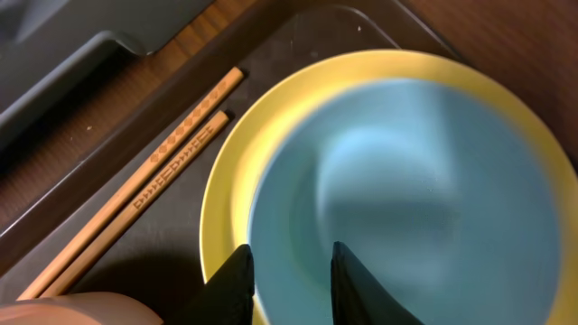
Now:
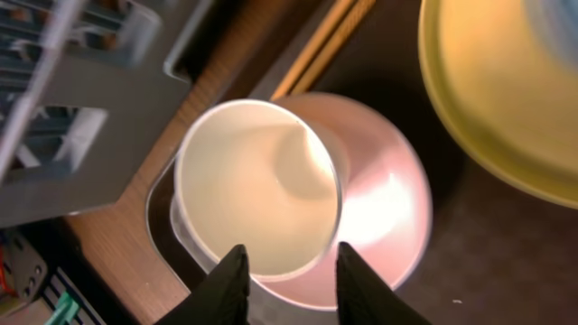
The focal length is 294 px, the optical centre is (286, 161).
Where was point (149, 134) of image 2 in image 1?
out of view
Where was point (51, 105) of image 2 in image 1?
out of view
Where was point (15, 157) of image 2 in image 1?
out of view
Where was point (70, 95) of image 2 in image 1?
out of view
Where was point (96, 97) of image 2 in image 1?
out of view
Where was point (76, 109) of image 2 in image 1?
out of view
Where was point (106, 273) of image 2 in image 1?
out of view
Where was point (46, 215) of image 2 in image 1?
out of view
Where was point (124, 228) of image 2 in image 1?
out of view
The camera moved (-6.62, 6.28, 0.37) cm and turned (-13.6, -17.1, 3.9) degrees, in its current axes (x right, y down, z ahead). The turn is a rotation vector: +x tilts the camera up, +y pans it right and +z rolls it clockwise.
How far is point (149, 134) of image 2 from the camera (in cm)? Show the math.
Same point in image 1: out of view, so can't triangulate
Estimated depth ≈ 23.5 cm
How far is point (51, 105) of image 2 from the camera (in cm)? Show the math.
Same point in image 1: out of view, so can't triangulate
Estimated depth ≈ 15.7 cm
